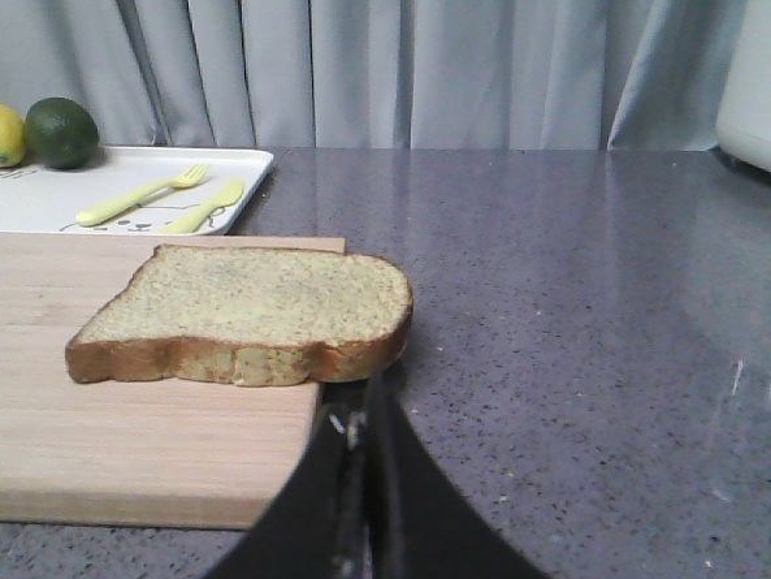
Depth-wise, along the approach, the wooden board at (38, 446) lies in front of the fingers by 10 cm.
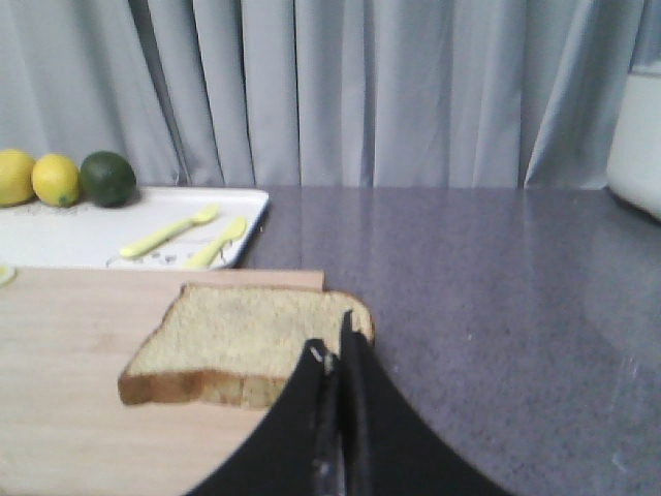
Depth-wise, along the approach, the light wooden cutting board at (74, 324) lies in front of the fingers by 22 cm.
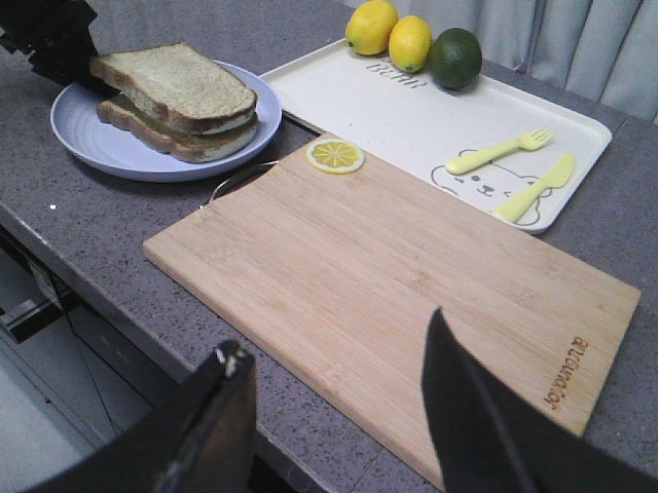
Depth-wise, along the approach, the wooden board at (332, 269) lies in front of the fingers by 27 cm.
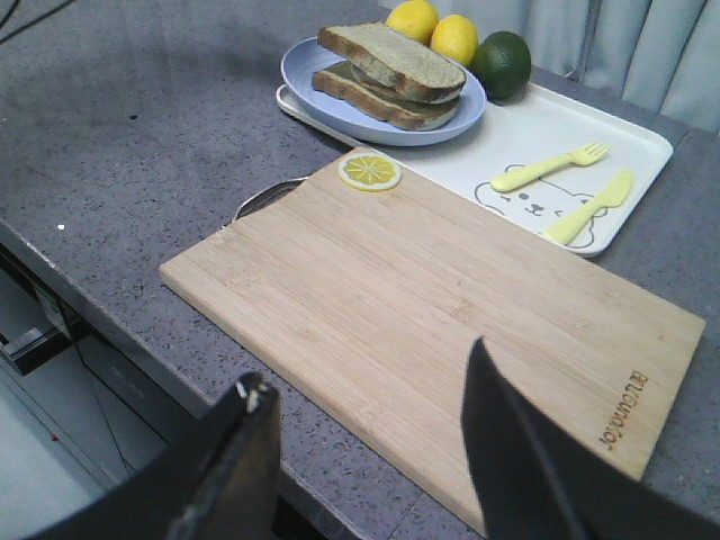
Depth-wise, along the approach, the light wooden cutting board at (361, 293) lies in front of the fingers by 27 cm.
